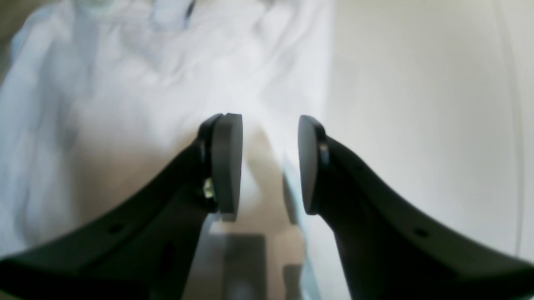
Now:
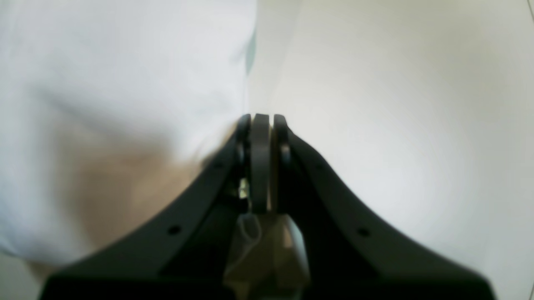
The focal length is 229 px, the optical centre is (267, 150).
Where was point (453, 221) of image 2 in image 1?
out of view
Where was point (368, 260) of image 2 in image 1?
on the gripper
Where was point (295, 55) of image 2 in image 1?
hidden
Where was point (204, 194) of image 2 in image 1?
on the gripper
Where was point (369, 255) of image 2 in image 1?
on the gripper
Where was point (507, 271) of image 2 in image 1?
out of view
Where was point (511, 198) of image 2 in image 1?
out of view
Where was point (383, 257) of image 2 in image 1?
on the gripper
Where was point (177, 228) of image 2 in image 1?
on the gripper
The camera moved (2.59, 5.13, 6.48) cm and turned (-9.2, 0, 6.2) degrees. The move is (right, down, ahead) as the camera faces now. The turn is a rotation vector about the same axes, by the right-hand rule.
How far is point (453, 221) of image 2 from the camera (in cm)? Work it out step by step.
Match in image 1: out of view, so can't triangulate
Depth ≈ 11.4 cm
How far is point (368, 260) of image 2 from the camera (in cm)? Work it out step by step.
Match in image 1: it moves with the camera, so can't triangulate
Depth ≈ 4.9 cm
